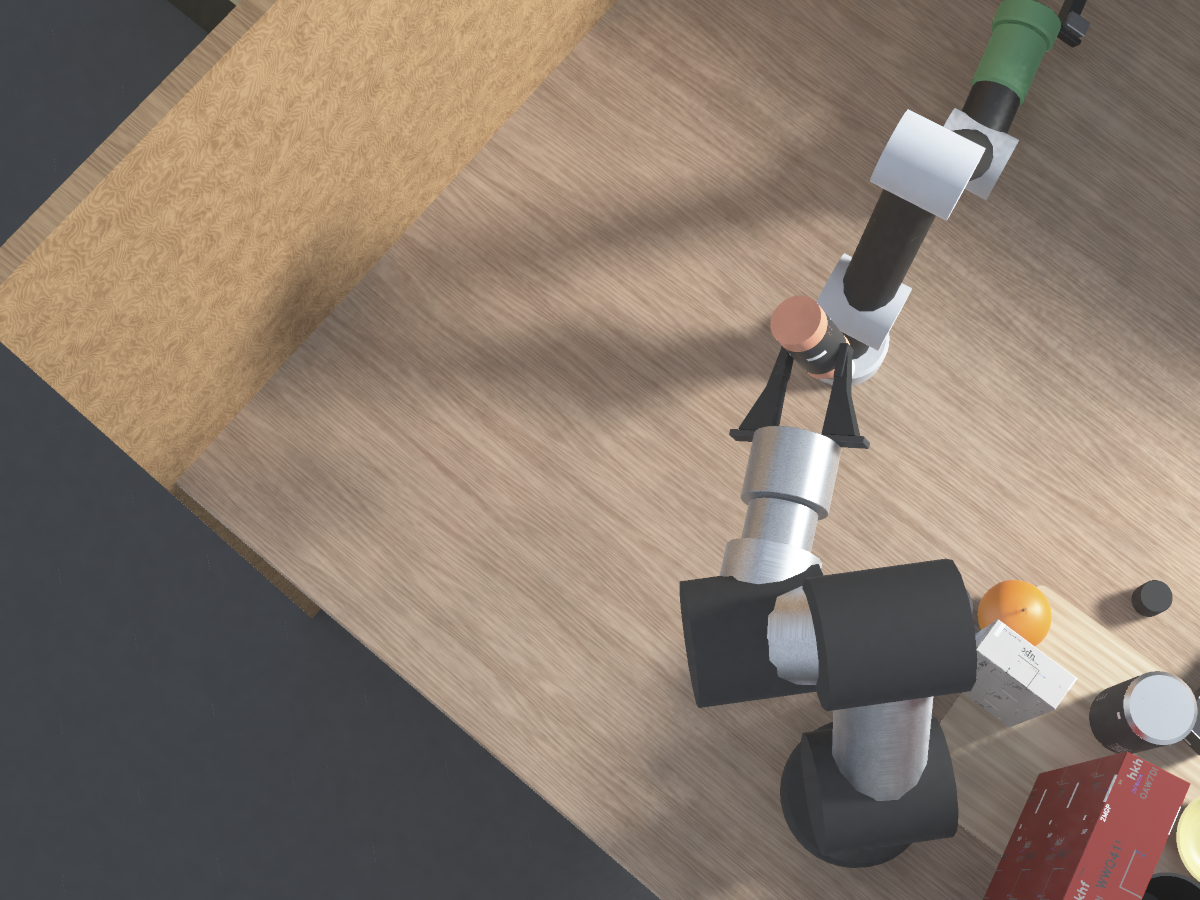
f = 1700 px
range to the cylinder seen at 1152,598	1.6 m
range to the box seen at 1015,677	1.5 m
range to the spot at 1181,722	1.5 m
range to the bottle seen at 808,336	1.4 m
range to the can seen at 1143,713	1.5 m
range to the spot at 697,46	1.8 m
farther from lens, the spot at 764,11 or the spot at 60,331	The spot at 764,11
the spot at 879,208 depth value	1.5 m
